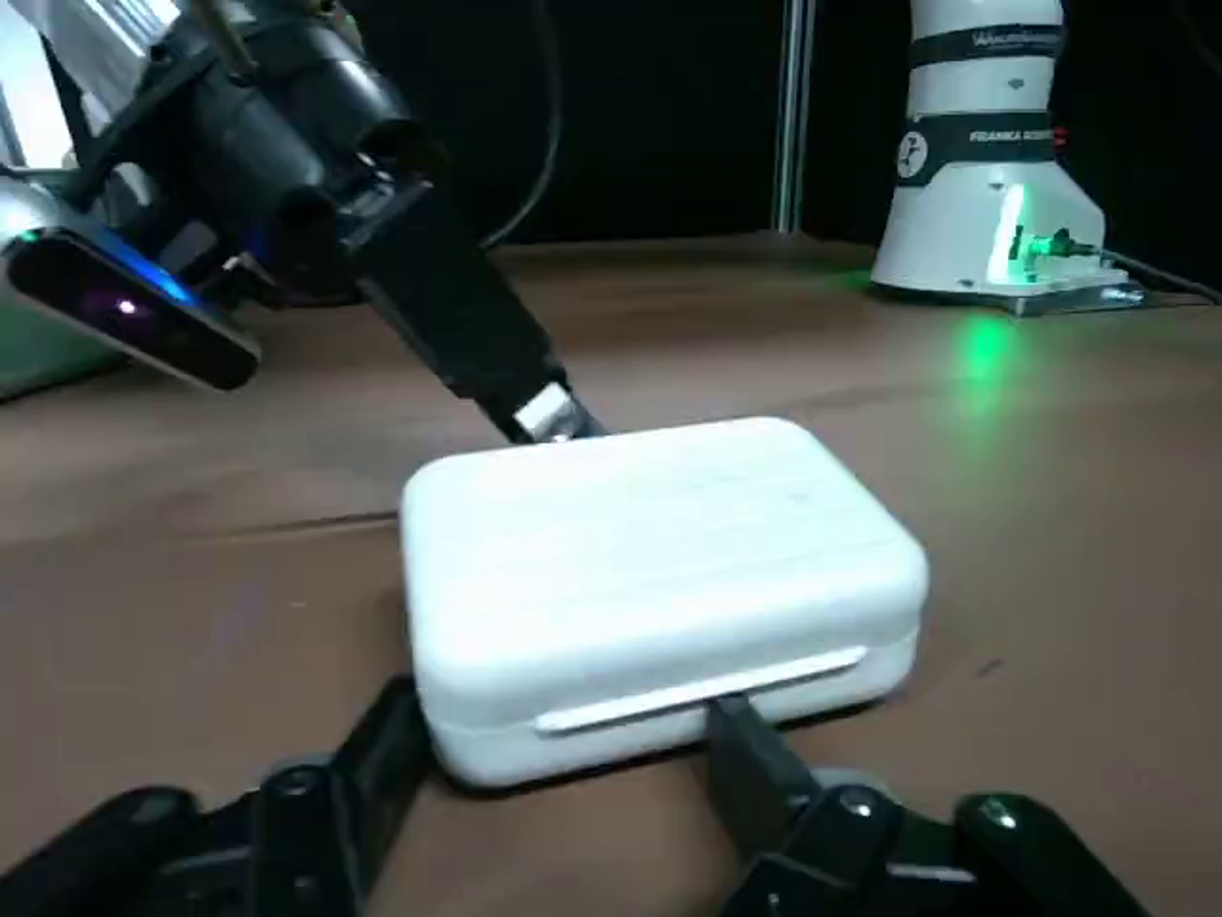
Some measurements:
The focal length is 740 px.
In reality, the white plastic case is 10.6 cm wide.
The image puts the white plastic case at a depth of 14.2 cm.
